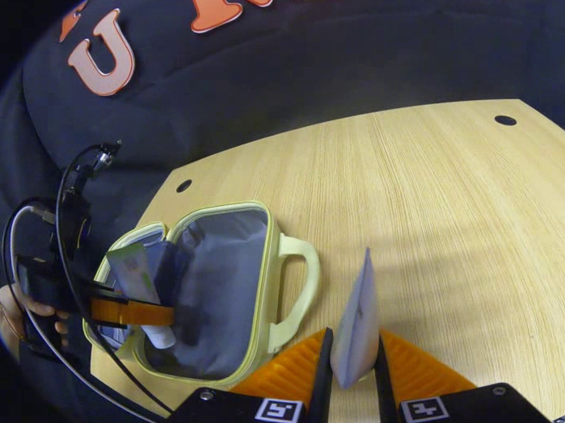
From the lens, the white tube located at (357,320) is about 10.7 cm away.
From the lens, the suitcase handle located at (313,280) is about 27.8 cm away.
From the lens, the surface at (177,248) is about 43.6 cm away.
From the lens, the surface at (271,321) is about 27.3 cm away.
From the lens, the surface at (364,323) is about 10.7 cm away.
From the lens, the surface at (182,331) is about 33.8 cm away.
